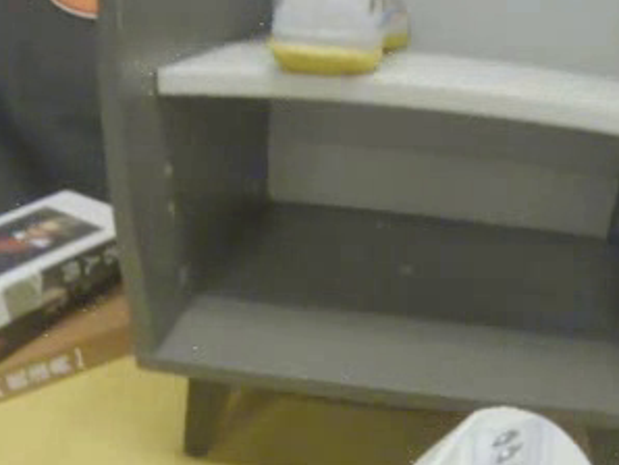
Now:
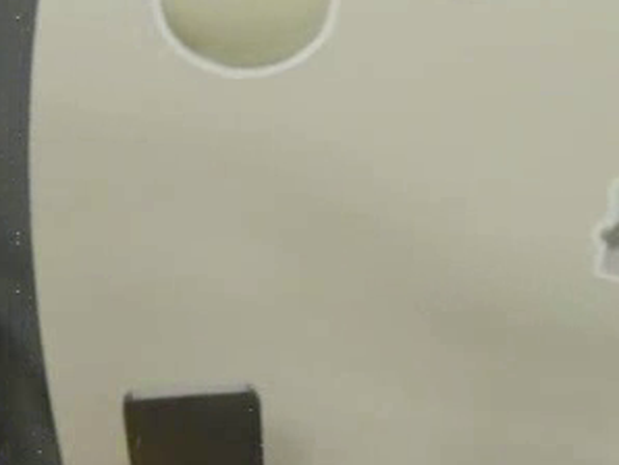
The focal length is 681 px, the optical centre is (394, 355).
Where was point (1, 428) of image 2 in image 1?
out of view
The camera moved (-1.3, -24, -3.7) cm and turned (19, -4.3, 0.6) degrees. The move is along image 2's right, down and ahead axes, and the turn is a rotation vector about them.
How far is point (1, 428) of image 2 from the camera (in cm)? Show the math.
Match in image 1: out of view, so can't triangulate
Estimated depth ≈ 98.4 cm
